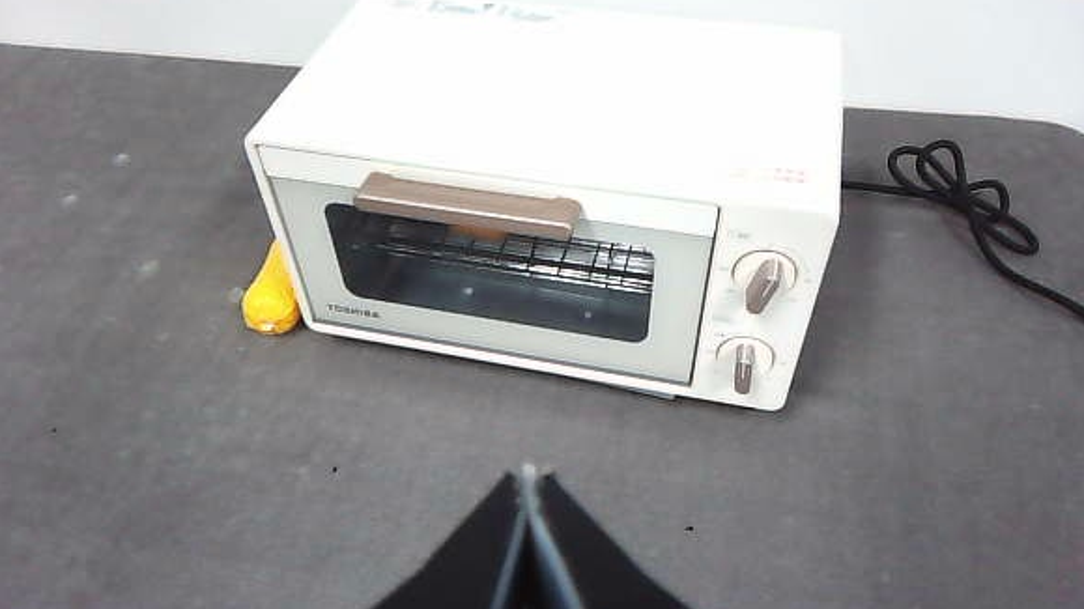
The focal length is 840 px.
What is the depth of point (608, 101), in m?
0.536
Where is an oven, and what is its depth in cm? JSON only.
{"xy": [576, 90], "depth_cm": 54.6}
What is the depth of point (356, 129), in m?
0.521
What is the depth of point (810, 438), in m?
0.604
